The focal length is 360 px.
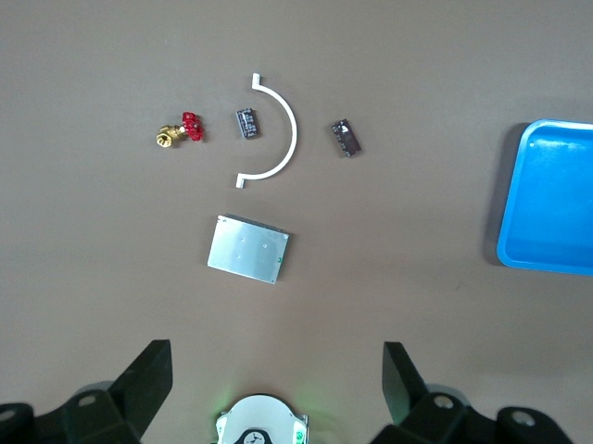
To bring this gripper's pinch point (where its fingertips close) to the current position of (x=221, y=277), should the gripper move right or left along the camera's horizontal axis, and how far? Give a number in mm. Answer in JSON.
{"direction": "left", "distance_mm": 141}

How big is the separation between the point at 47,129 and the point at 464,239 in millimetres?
799

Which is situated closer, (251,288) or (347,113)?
(347,113)

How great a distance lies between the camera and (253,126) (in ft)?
2.043

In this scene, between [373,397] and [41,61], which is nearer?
[41,61]

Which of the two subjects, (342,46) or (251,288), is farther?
(251,288)

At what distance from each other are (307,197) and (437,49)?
33.9 cm

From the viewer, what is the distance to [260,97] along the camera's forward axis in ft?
2.074

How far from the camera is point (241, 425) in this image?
699 millimetres

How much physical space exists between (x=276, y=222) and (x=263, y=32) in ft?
1.088

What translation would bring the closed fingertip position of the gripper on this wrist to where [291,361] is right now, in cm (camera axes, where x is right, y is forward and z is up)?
(-0.6, 57.2, -21.6)

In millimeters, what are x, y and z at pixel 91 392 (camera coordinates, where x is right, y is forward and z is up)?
(-63, 107, -50)

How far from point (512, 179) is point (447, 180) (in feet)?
0.344

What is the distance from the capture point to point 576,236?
2.177 ft

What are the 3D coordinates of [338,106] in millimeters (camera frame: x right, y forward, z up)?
(69, 632, 210)

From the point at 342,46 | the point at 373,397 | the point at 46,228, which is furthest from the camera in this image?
the point at 373,397

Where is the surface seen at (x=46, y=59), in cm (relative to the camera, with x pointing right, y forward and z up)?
(-44.5, 62.7, 29.3)

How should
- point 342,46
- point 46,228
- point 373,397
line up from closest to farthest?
point 342,46 < point 46,228 < point 373,397

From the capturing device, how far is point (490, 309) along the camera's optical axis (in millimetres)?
703

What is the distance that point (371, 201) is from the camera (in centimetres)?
66.5

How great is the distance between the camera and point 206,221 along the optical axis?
2.230 feet

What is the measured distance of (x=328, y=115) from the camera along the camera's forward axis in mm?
635

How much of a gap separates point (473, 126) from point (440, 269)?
10.62 inches

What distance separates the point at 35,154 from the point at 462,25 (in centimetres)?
79.5

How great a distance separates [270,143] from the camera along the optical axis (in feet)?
2.127

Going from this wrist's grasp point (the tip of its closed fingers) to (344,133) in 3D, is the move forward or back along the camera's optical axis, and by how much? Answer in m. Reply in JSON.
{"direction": "forward", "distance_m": 0.459}

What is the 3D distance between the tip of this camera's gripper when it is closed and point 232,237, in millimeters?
496
